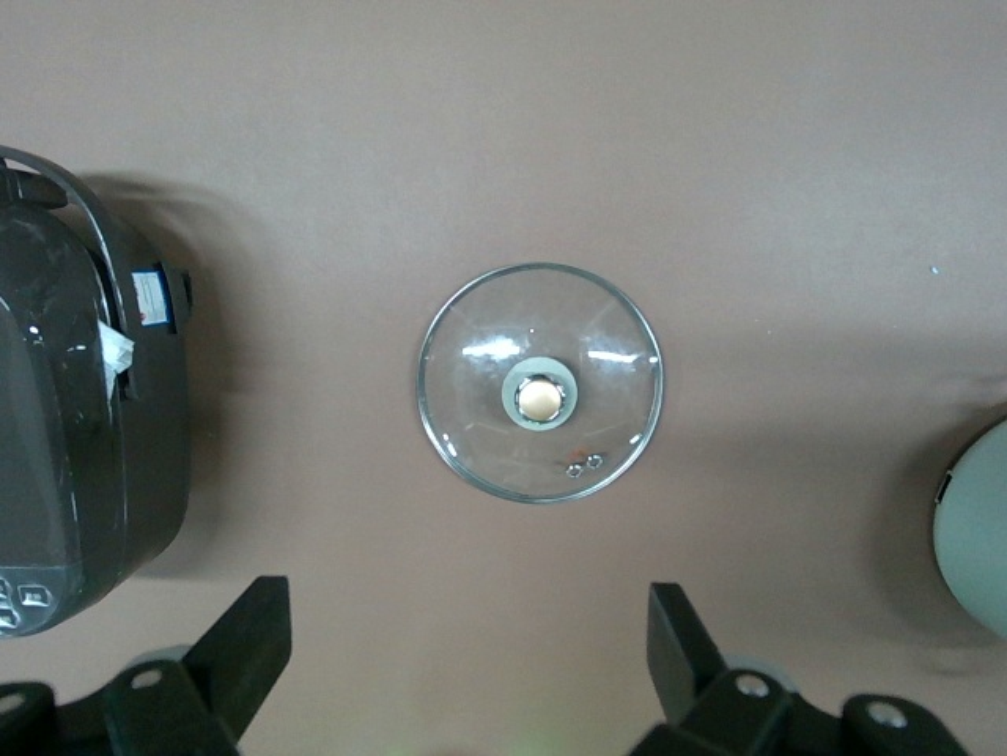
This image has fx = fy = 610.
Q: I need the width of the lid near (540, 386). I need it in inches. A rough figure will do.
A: 9 inches.
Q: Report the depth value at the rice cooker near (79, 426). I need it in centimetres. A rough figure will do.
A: 45 centimetres.
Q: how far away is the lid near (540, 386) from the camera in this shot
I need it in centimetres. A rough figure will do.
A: 55 centimetres.
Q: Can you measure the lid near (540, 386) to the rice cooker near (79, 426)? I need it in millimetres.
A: 364 millimetres.
